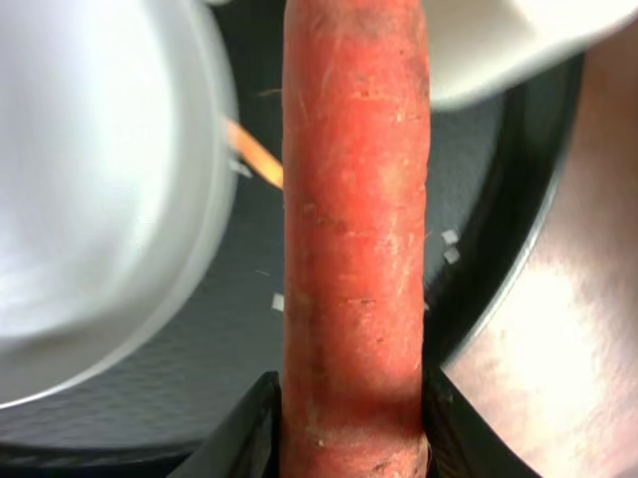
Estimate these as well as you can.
1. Any idea how far the spot at pixel (407,351) is from the spot at pixel (610,365)?
A. 4 in
B. 8 in
C. 2 in
B
2. Tell me how far into the scene the spot at pixel (222,387) sits, measured from the camera.
A. 5 in
B. 10 in
C. 15 in
D. 7 in
D
3. From where the camera is, is the spot at pixel (407,351) the more distant one compared to the spot at pixel (128,433)?
A. Yes
B. No
B
4. Would you say the spot at pixel (149,303) sits under 4 in away from the camera?
A. Yes
B. No
B
5. How do the spot at pixel (610,365) and the spot at pixel (149,258) compare, which is closer to the camera?
A. the spot at pixel (149,258)
B. the spot at pixel (610,365)
A
